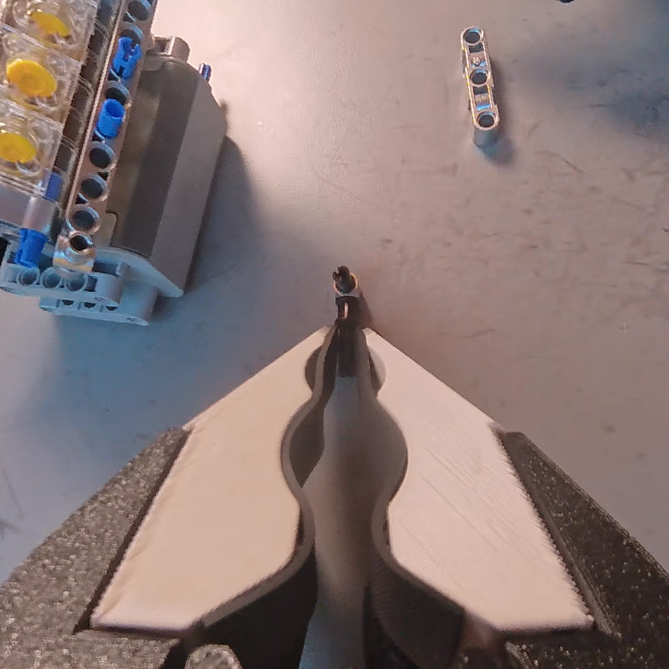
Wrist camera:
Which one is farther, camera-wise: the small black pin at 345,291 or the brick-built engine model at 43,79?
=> The small black pin.
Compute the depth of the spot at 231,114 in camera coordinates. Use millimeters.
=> Approximately 195 mm.
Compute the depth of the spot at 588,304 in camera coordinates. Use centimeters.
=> Approximately 14.5 cm.
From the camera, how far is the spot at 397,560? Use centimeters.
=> Approximately 6.9 cm.
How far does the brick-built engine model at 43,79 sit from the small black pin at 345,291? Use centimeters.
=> Approximately 8.7 cm.
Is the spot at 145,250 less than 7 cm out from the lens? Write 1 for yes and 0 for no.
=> 0
